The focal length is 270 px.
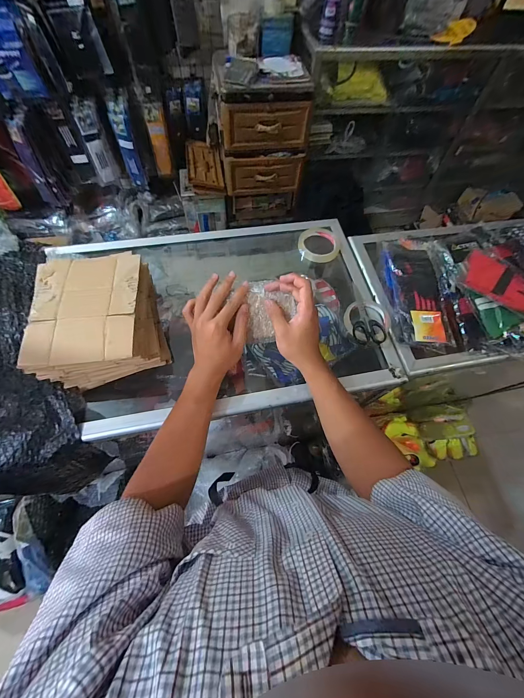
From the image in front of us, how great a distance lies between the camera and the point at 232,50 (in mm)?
1278

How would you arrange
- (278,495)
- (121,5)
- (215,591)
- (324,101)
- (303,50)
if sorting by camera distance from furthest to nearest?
1. (324,101)
2. (303,50)
3. (121,5)
4. (278,495)
5. (215,591)

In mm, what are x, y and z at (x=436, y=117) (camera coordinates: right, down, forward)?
(1026, -1364, 1612)

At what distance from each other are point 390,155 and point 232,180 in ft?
3.518

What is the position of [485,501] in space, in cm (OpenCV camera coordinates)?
(114.7, 78.4, 140.7)

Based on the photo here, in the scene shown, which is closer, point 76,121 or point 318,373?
point 318,373

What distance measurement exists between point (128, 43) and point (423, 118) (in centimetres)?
159.0

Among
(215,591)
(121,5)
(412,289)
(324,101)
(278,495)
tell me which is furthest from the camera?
(324,101)

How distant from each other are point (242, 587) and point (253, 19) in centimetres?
198.4

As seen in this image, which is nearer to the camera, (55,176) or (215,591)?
(215,591)

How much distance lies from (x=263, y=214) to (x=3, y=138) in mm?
1398

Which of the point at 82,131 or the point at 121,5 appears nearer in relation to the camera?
the point at 121,5

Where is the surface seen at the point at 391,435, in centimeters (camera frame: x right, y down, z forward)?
(55.7, 37.2, 118.0)

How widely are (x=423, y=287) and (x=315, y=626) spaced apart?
23.43 inches

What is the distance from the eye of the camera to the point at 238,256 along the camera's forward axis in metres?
2.264

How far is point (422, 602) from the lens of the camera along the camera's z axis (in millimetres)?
211

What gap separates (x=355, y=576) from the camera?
224 mm

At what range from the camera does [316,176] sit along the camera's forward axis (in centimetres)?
160.3

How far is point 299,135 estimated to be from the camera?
1373mm

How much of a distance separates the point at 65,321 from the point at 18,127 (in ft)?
5.118

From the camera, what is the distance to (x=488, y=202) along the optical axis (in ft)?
6.550

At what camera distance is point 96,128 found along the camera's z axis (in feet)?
4.518

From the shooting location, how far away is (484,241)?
1.985 feet
